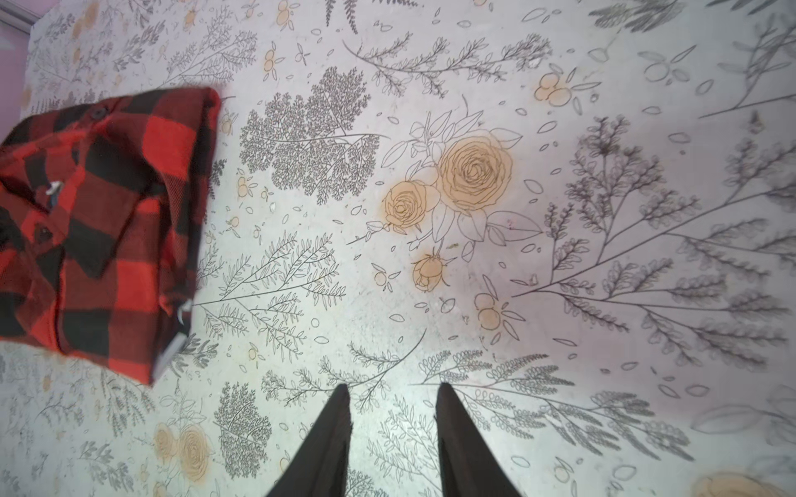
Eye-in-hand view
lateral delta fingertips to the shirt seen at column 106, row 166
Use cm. Left 24 cm
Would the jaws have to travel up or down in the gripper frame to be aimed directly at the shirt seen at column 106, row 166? Up
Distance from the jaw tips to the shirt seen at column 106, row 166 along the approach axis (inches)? 7 in
